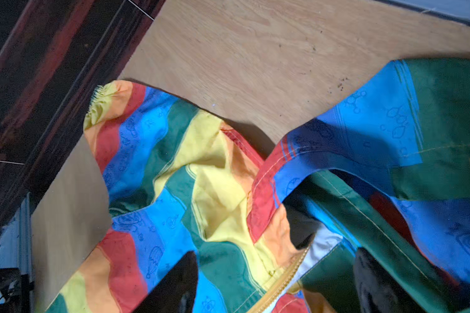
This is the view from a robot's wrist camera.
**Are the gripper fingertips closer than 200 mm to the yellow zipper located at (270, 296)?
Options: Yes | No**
Yes

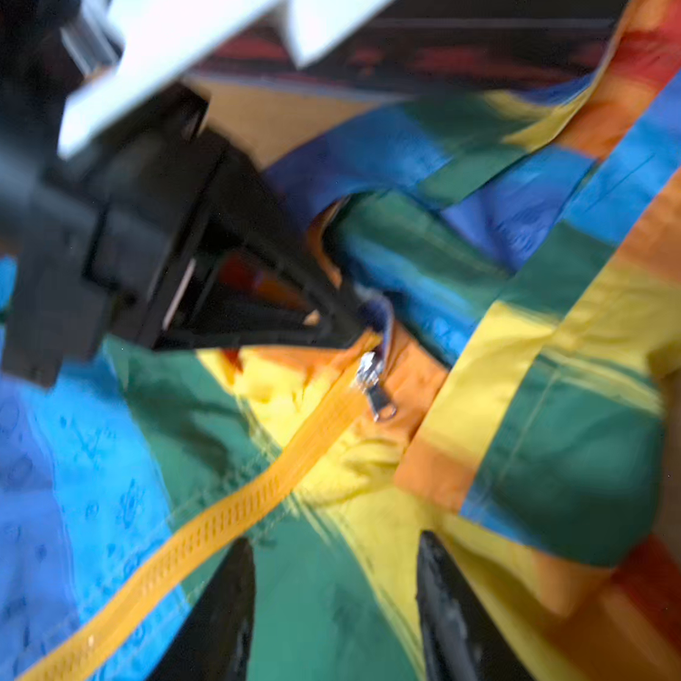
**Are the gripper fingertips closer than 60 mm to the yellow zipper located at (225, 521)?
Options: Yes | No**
No

